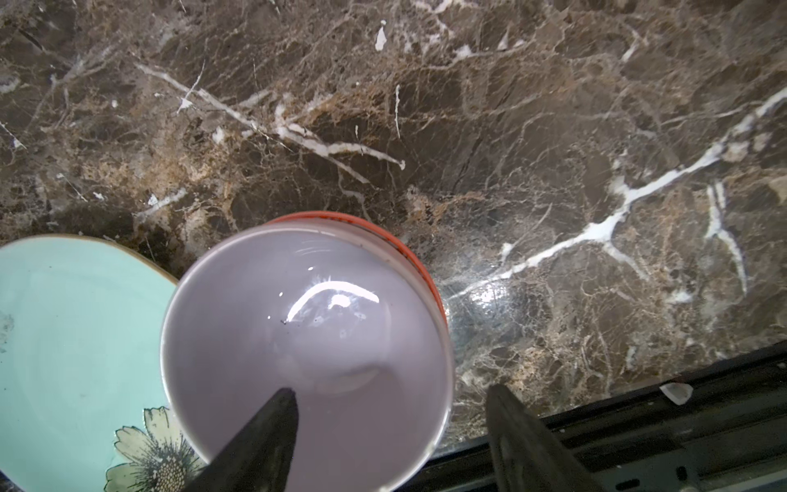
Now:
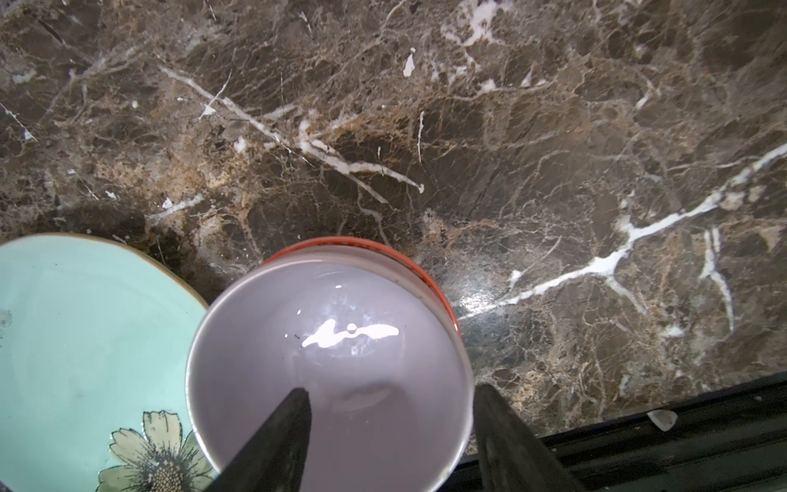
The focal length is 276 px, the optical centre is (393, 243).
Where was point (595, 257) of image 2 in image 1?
[590, 223]
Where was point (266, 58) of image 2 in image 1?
[237, 45]
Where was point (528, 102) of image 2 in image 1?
[506, 66]
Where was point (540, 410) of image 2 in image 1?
[543, 388]
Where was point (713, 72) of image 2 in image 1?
[704, 15]
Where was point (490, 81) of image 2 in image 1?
[465, 47]
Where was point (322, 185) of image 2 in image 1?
[302, 169]
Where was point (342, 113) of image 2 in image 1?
[317, 94]
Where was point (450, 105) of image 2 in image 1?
[425, 75]
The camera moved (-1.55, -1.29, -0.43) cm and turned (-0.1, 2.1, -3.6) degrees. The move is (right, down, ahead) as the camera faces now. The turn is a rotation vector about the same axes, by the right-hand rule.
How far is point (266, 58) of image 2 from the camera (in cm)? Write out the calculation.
In image 1: (237, 45)
Lens distortion: small, but non-square pixels can throw off triangulation
Depth by eye ≈ 16.4 cm
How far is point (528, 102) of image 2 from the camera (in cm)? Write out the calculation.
In image 1: (506, 66)
Lens distortion: small, but non-square pixels can throw off triangulation
Depth by eye ≈ 16.5 cm
